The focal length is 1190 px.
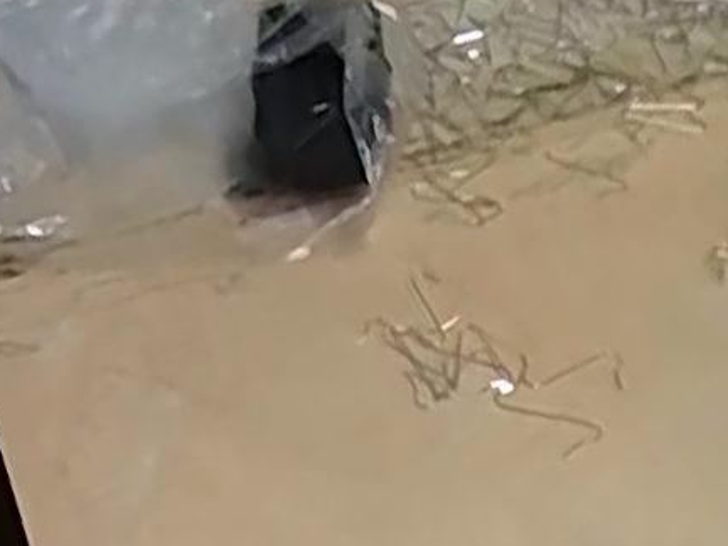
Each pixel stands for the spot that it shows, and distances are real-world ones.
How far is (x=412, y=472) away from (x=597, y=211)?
0.492 ft

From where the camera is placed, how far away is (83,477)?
0.368 metres

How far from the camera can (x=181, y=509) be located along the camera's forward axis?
1.186 ft

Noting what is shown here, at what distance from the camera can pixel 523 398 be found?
15.83 inches

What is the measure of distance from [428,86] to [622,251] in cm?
12.0

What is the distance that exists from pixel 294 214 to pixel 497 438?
5.07 inches

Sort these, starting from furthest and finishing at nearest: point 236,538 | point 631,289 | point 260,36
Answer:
point 260,36, point 631,289, point 236,538

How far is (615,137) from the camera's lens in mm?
508

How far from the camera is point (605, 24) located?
0.572 metres

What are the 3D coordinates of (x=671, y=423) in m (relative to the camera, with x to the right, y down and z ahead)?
(0.098, 0.049, 0.400)

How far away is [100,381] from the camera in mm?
400

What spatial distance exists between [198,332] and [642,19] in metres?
0.276

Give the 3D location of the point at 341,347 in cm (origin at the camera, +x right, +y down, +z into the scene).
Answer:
(-0.8, 2.6, 41.0)

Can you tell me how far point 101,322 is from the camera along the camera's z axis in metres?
0.419

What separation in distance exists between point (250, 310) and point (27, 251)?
90mm

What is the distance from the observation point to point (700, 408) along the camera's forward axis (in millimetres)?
404

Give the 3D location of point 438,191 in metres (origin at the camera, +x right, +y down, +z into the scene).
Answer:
(0.028, -0.031, 0.477)

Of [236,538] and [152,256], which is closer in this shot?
[236,538]

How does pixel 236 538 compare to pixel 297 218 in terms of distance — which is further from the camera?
pixel 297 218

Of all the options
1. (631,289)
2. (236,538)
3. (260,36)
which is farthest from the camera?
(260,36)

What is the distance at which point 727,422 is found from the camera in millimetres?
400

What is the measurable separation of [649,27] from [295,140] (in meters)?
0.183
